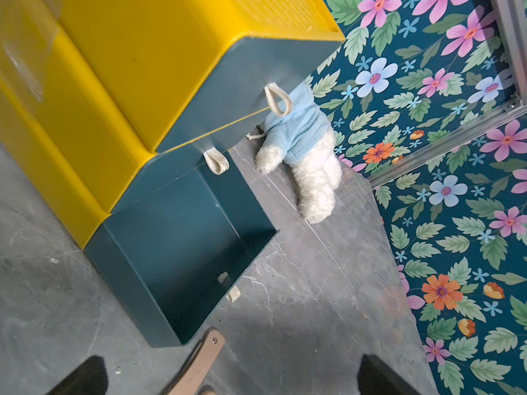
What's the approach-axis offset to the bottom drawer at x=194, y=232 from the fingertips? 0.223 meters
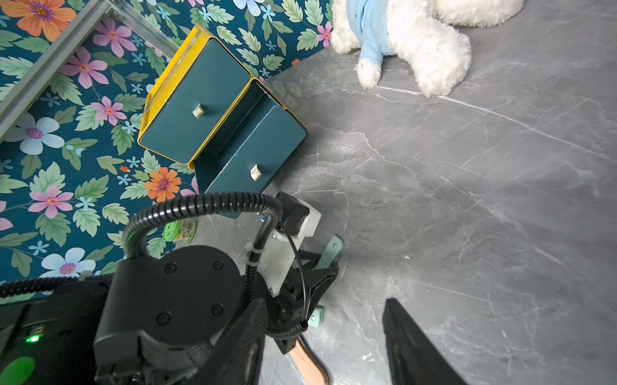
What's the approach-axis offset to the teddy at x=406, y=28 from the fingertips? 0.303 meters
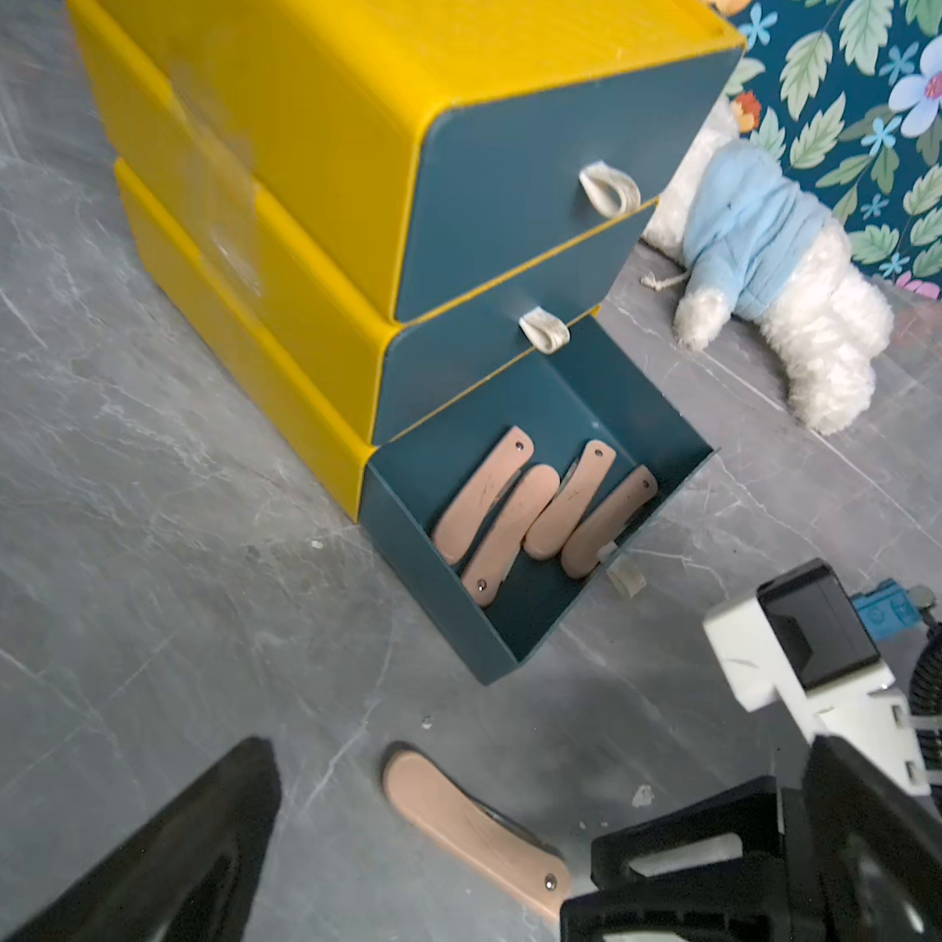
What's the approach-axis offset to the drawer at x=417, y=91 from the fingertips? 0.096 meters
